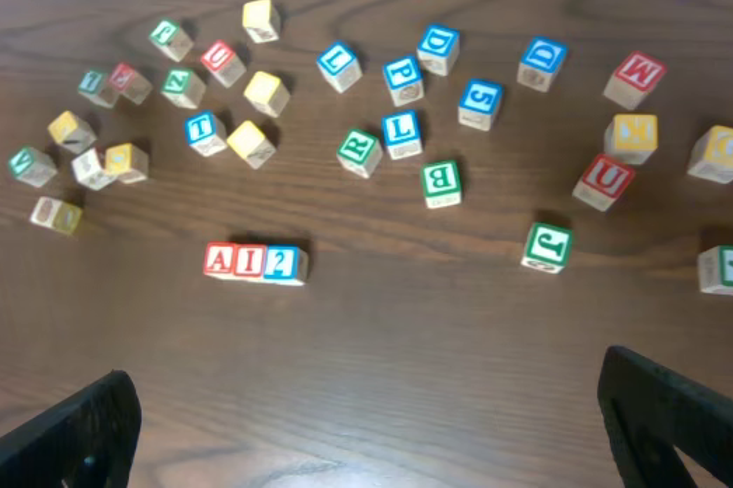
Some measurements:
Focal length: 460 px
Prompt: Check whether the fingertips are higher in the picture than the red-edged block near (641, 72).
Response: nope

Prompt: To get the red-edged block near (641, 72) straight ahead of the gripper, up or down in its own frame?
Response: up

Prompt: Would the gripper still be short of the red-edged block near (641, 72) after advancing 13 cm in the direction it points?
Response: yep

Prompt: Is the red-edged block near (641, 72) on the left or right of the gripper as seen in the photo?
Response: right

